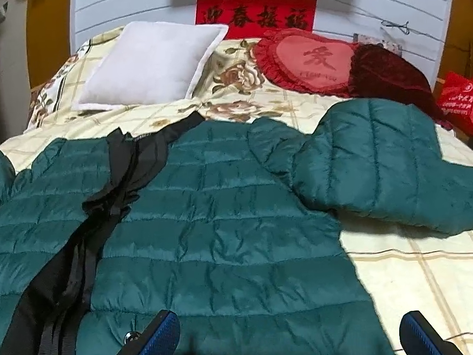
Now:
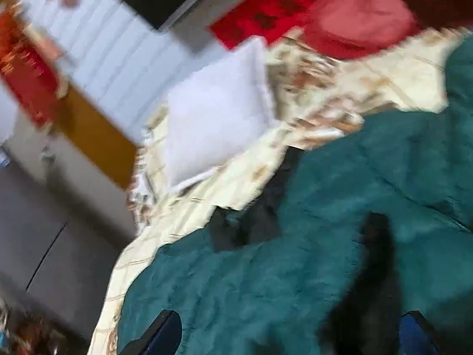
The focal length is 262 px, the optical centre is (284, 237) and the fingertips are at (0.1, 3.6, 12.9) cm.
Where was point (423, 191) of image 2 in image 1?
[272, 163]
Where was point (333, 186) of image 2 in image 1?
[216, 144]
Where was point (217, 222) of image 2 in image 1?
[116, 137]
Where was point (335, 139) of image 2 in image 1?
[231, 121]
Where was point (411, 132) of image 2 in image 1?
[285, 136]
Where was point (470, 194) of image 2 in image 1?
[301, 169]
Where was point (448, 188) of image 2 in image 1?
[289, 164]
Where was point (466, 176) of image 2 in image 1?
[303, 160]
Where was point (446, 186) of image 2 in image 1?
[289, 163]
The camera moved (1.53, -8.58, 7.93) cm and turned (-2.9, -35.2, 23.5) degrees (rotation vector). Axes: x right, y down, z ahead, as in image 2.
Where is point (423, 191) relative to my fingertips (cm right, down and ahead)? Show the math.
Match in image 1: (272, 163)
Lens distortion: significant, but it mostly cancels in the depth
With the camera's turn undone = (272, 163) rotated by (2.9, 35.2, -23.5) degrees = (407, 113)
Disparity in y = 113 - 191 = -78 px
Pixels from centre = 113 - 237 = -124 px
Depth = (focal length × move down - pixels from centre × move ahead) / disparity = (262 × (-8.58) - (-124) × 7.93) / (-78) = (-2247.96 - (-983.32)) / (-78) = -1264.64 / (-78) = 16.2 cm
Right of the camera ≈ 9.6 cm
Down from the camera ≈ -3.2 cm
Offset = (right, down, depth) - fingertips = (9.6, -3.2, 16.2) - (0.1, 3.6, 12.9) = (9.5, -6.8, 3.3) cm
Would the fingertips close on that exact spot? no
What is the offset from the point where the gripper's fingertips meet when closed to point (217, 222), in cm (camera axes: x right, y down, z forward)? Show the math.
Match in image 1: (116, 137)
Lens distortion: too large to triangulate
Estimated depth ≈ 35.1 cm
Right of the camera ≈ -9.2 cm
Down from the camera ≈ -2.0 cm
Offset = (right, down, depth) - fingertips = (-9.2, -2.0, 35.1) - (0.1, 3.6, 12.9) = (-9.3, -5.6, 22.2) cm
Would the fingertips close on that exact spot? no
